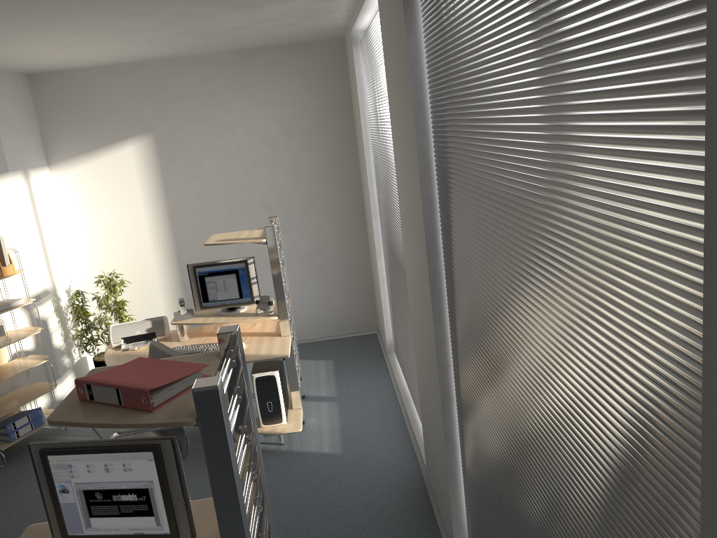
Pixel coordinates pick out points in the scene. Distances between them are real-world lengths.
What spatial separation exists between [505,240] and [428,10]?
111 centimetres

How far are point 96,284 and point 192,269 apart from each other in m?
2.10

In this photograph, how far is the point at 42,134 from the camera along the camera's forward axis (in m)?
5.94

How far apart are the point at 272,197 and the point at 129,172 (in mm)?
1402

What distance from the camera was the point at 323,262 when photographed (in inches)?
253

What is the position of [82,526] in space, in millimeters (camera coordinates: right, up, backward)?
(-937, -873, -2106)

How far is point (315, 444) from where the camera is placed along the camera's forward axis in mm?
4471

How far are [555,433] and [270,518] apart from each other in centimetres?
127

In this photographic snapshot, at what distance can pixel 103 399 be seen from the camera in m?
1.89

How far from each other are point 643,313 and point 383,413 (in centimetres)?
393

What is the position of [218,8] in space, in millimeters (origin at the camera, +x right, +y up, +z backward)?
(-866, 1616, -3848)

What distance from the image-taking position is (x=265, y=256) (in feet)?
20.9

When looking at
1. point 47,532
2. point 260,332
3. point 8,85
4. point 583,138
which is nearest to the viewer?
point 583,138

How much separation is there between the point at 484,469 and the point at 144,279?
475cm

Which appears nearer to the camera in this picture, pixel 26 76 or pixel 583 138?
pixel 583 138

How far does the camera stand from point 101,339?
6.43 meters

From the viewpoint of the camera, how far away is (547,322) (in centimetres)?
150

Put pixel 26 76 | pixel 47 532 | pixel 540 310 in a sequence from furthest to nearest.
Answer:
pixel 26 76, pixel 47 532, pixel 540 310

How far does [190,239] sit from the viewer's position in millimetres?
6267

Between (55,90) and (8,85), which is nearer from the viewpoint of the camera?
(8,85)

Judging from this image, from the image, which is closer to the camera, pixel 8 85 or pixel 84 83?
pixel 8 85

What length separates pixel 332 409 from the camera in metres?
4.98

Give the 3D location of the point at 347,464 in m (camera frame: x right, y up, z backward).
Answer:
(-0.07, -1.31, -4.17)
